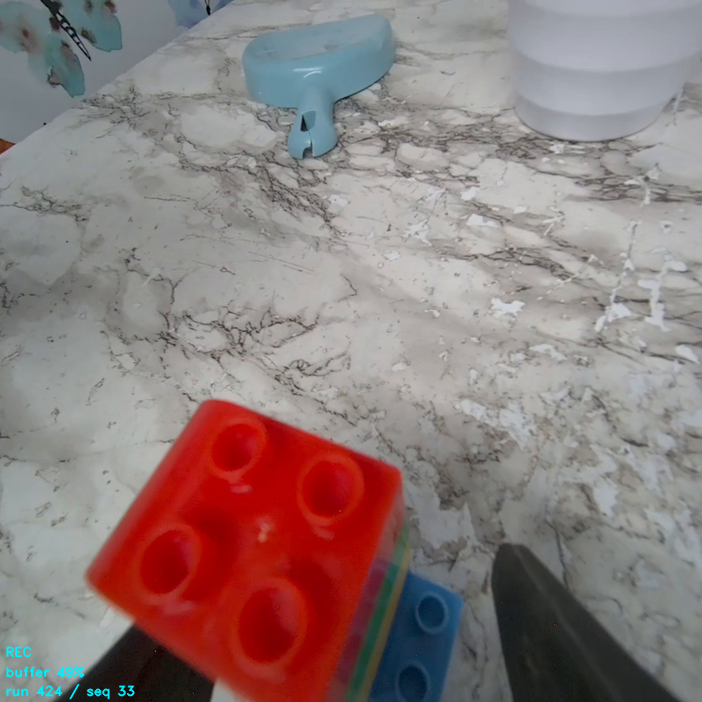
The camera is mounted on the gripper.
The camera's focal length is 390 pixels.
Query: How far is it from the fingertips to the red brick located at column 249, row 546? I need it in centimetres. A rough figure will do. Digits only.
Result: 4
